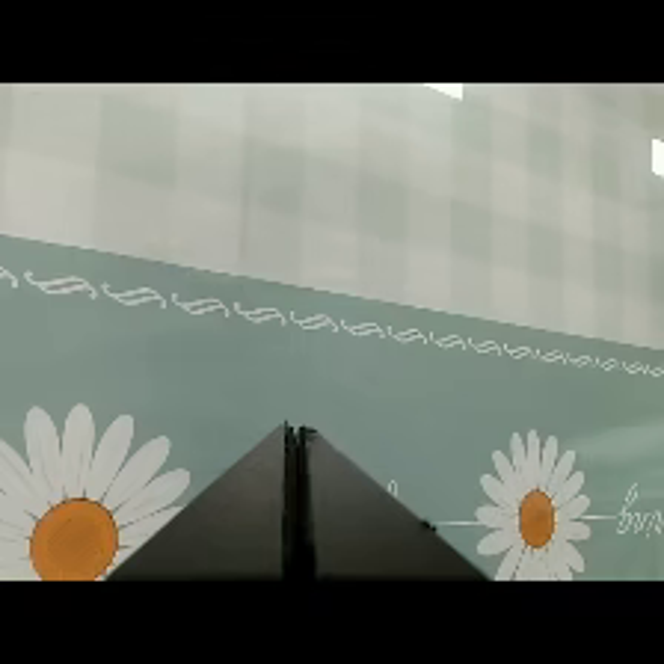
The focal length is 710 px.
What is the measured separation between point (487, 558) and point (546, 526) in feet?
0.202

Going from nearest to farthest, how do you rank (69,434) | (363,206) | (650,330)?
(69,434) → (363,206) → (650,330)

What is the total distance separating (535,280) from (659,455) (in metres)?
0.195

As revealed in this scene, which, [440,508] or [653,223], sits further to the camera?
[653,223]

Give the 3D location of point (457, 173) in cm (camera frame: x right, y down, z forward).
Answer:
(10.0, -11.4, 47.8)

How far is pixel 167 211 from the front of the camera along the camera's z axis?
0.356 metres

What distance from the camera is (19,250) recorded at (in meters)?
0.313

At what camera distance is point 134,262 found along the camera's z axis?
0.343 m

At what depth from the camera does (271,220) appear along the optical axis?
1.279ft

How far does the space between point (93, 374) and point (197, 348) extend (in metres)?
0.054

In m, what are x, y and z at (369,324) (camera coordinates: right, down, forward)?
(0.035, -0.011, 0.422)

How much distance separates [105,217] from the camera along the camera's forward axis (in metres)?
0.337

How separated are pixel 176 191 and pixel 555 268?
0.301 meters

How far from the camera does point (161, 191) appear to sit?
1.164 ft

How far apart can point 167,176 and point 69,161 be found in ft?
0.159

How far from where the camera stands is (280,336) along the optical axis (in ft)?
1.265

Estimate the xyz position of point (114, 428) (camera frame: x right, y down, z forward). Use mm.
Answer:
(-90, 39, 329)

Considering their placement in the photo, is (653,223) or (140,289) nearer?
(140,289)

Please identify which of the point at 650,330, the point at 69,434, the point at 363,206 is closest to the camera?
the point at 69,434

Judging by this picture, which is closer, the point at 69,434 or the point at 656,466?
the point at 69,434

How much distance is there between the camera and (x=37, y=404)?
0.311 metres

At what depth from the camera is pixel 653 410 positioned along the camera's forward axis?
1.905ft

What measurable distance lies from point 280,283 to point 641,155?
1.288 ft
